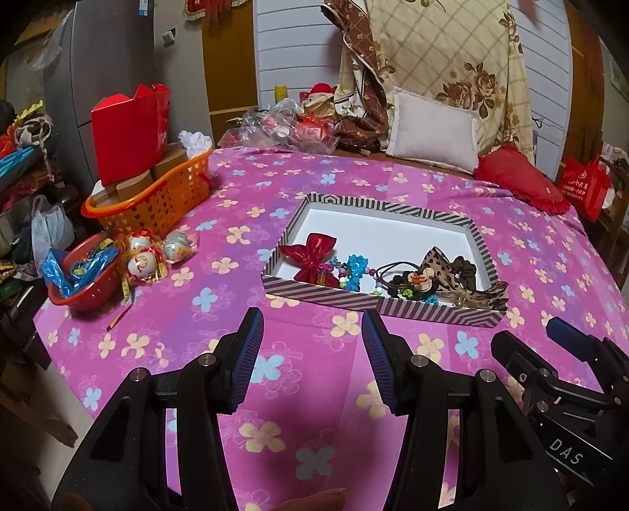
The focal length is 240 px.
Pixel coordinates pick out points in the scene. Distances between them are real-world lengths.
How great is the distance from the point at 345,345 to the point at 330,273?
10.9 centimetres

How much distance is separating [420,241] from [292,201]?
280mm

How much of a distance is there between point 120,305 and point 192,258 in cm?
15.5

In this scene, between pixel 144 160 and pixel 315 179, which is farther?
pixel 315 179

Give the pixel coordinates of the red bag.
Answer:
(585, 189)

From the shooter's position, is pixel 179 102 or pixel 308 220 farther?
pixel 179 102

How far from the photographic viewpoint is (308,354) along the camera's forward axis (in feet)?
0.83

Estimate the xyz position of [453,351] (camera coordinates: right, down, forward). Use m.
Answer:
(0.171, 0.113, 0.240)

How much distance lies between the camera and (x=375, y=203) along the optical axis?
0.43m

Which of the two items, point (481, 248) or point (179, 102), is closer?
point (481, 248)

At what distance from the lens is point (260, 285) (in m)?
0.33

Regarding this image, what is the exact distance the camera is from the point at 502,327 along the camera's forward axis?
252 mm

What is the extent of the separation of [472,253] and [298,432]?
0.39m

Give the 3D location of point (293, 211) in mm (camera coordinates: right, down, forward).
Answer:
(-37, -92, 482)

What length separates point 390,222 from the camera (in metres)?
0.44

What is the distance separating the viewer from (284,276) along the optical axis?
0.34 meters

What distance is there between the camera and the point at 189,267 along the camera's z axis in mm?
364

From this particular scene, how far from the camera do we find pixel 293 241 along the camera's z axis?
0.40 metres
